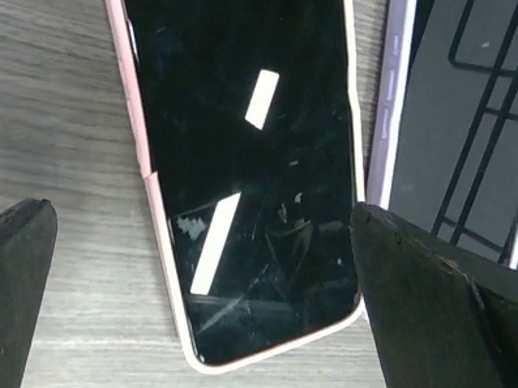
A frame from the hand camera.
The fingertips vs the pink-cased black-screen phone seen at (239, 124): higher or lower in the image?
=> Lower
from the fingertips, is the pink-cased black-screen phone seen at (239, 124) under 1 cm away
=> No
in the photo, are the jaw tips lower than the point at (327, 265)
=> No
